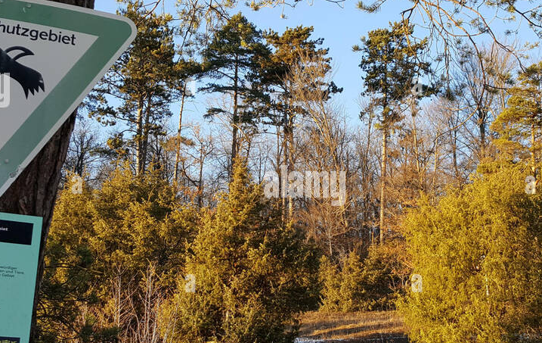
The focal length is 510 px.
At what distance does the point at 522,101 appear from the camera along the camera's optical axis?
23255 millimetres

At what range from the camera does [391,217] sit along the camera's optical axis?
1046 inches

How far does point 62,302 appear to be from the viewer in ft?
21.2

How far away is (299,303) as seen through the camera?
9132 mm

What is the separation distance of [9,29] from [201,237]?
784cm

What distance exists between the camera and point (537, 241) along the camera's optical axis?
10.6 m

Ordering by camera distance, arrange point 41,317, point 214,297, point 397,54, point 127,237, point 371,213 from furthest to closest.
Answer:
point 371,213
point 127,237
point 214,297
point 41,317
point 397,54

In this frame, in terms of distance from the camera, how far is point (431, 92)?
5.05 metres

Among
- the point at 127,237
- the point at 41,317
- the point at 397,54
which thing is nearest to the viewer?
the point at 397,54

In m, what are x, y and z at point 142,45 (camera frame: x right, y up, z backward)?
(-2.12, 2.06, -8.97)

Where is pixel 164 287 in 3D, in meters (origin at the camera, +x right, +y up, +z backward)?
(-2.54, -2.79, -12.33)

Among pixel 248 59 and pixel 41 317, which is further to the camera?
pixel 248 59

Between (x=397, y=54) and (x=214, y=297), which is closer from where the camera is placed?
(x=397, y=54)

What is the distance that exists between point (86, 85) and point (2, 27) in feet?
1.00

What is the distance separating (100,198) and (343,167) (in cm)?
1623

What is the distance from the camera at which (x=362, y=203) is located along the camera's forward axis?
3067cm

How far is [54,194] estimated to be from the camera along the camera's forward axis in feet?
6.04

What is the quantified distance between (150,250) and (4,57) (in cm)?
1146

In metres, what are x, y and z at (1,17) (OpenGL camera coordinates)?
(-0.88, 0.50, -1.81)

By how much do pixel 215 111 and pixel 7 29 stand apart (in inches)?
1061

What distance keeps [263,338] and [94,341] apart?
3.13 m

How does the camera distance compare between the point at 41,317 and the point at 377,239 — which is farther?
the point at 377,239

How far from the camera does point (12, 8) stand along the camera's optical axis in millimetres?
1826
